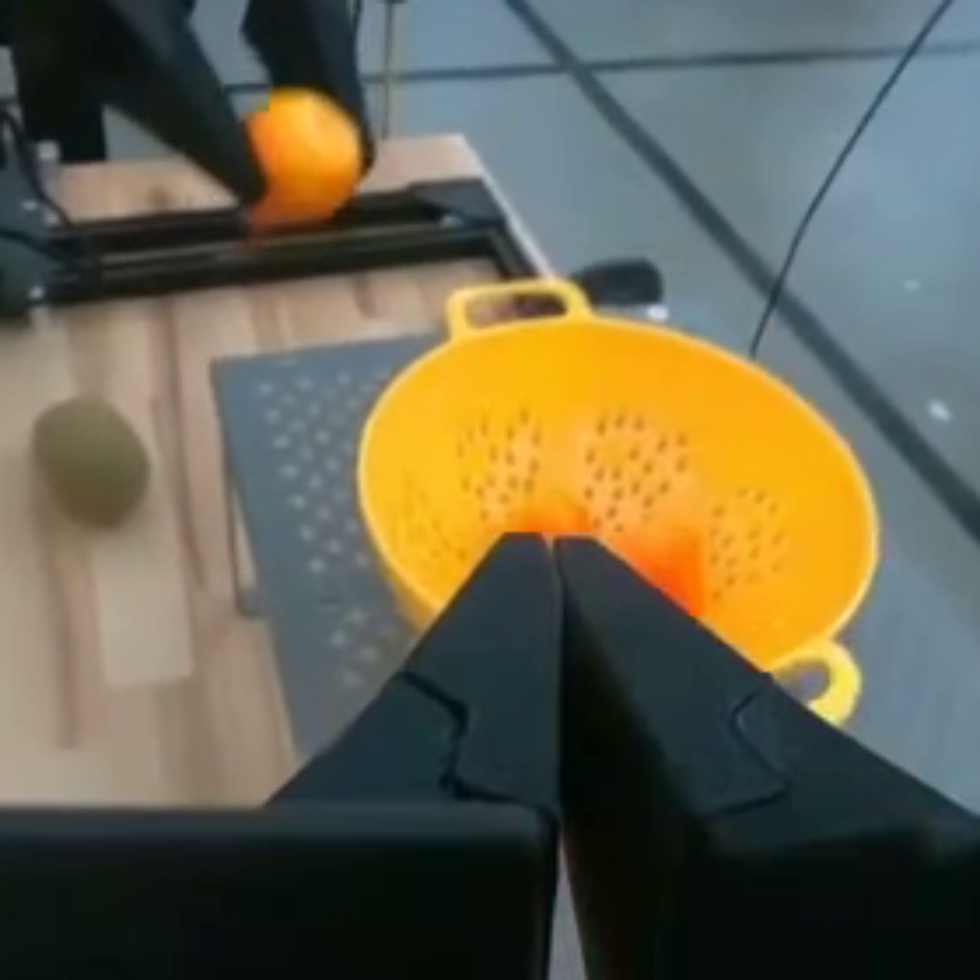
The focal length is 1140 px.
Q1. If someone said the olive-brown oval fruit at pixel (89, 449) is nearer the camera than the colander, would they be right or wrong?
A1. wrong

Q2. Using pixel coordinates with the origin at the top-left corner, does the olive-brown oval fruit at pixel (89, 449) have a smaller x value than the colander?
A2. yes

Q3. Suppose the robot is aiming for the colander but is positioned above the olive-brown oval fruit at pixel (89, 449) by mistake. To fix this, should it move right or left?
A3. right

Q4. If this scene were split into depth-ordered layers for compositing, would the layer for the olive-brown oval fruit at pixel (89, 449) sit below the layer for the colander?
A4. yes

